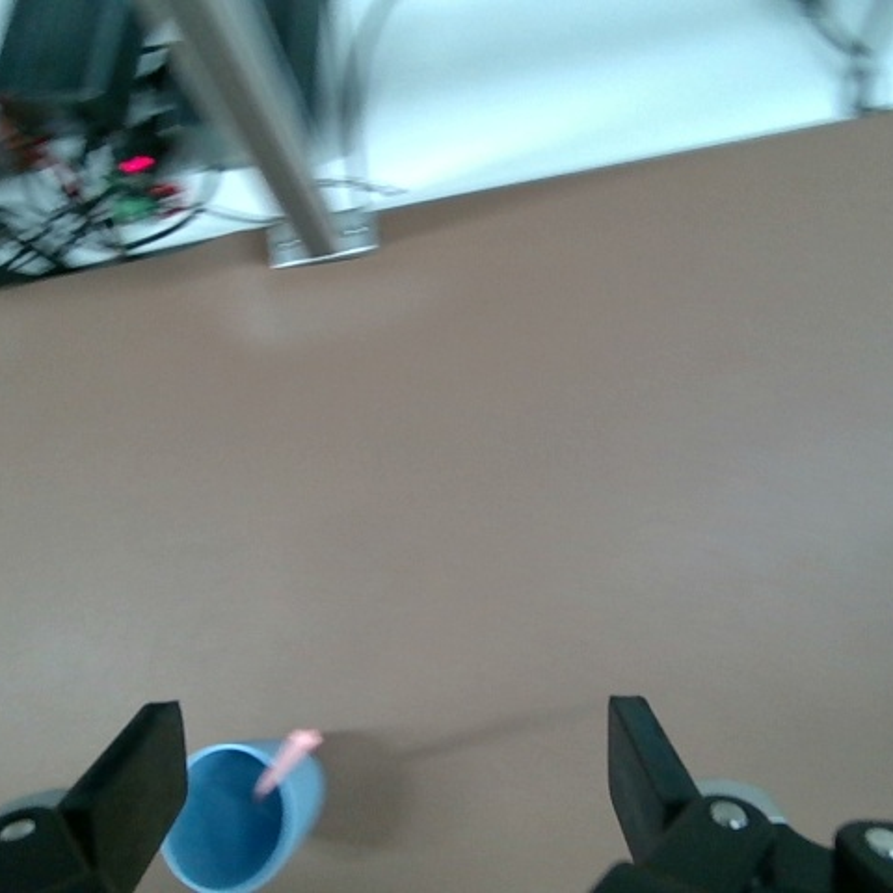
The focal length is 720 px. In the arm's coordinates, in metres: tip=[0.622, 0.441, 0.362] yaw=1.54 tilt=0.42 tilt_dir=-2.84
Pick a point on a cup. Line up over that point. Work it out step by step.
Cup: at (227, 841)
Spot straight below the gripper: (501, 671)
Offset right in the picture ≈ -0.164 m
Offset up in the picture ≈ -0.097 m
Picture right, in the arm's axes = (cos(yaw), sin(yaw)) = (cos(1.54), sin(1.54)) = (0.031, 1.000)
Picture up, in the arm's axes = (-sin(yaw), cos(yaw)) = (-1.000, 0.031)
Move = offset right × picture right + offset up × picture up = -0.164 × (0.031, 1.000) + (-0.097) × (-1.000, 0.031) = (0.092, -0.167) m
Target = tip + move = (0.622, 0.441) + (0.092, -0.167) = (0.714, 0.274) m
Length of the move = √(0.092² + (-0.167)²) = 0.191 m
Already lined up (within 0.02 m)? 0.191 ≥ 0.02, so no
